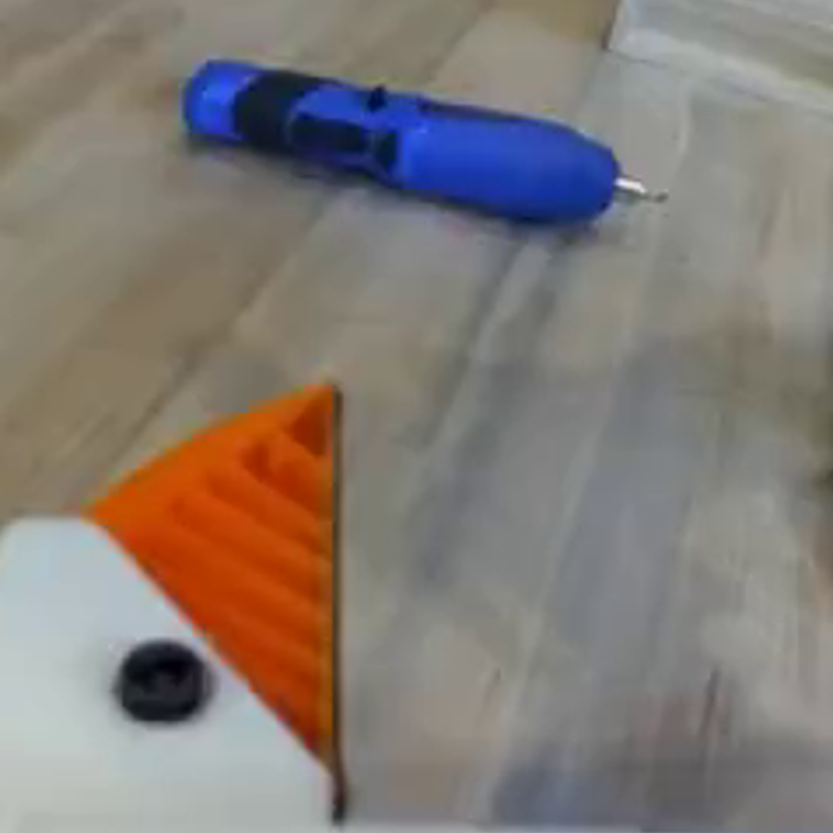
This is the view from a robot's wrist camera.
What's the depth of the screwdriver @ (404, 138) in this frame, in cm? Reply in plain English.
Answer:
The depth of the screwdriver @ (404, 138) is 59.3 cm.
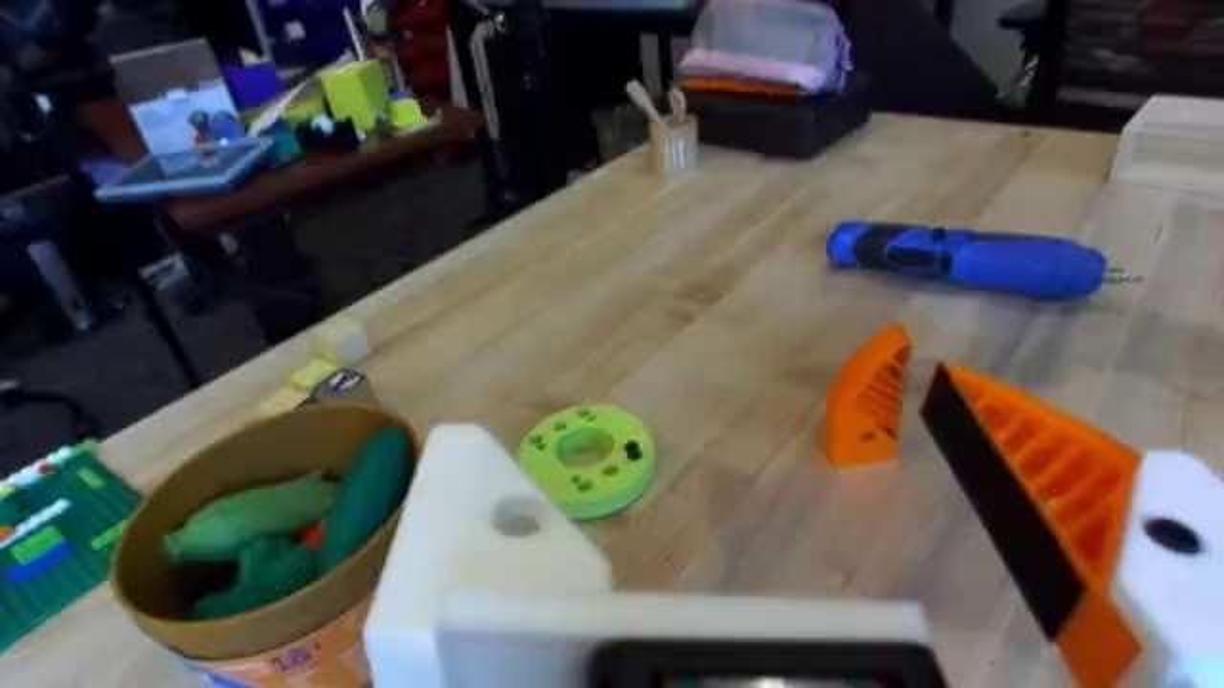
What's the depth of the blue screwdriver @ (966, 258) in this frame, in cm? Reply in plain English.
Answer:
The depth of the blue screwdriver @ (966, 258) is 56.2 cm.
